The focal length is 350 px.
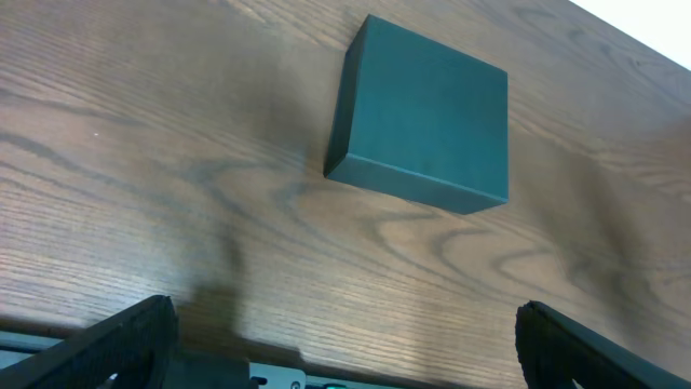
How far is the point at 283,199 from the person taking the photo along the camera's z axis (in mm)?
396

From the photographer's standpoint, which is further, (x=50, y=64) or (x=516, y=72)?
(x=516, y=72)

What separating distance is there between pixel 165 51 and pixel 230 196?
180 mm

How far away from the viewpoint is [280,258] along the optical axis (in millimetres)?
380

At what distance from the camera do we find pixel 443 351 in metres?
0.42

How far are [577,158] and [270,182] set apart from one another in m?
0.51

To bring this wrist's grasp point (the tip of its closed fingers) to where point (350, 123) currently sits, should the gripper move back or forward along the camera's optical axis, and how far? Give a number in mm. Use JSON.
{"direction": "forward", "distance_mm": 264}

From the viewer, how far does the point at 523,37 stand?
2.025 ft

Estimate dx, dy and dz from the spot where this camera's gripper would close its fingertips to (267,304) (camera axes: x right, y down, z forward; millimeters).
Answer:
(-84, 79, 269)

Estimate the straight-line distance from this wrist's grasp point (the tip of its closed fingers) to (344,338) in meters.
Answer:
0.31

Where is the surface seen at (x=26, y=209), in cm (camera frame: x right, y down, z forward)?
(-29.1, 1.2, 31.3)

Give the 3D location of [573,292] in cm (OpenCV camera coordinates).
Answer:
(33.3, 14.4, 51.5)

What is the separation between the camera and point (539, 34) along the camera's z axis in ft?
2.09

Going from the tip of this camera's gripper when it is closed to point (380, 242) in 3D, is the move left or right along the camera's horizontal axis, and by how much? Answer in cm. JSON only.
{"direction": "right", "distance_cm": 3.9}

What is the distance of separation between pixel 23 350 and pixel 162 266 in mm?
114

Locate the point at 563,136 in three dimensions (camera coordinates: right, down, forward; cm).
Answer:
(36.3, -9.9, 59.0)

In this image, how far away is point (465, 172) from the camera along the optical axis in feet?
1.28

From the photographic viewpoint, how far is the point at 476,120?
41.3cm

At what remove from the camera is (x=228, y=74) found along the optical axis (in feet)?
1.34

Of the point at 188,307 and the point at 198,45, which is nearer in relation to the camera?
the point at 188,307

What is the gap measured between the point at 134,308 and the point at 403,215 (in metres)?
0.38

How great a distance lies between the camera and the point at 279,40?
1.452 feet

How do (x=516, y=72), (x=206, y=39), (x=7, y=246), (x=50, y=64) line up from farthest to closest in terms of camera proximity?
(x=516, y=72) > (x=206, y=39) > (x=50, y=64) > (x=7, y=246)

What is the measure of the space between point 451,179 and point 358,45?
187 millimetres

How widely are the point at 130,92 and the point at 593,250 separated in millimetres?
673

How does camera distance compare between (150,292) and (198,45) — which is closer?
(150,292)

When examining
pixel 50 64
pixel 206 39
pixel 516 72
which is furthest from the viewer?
pixel 516 72
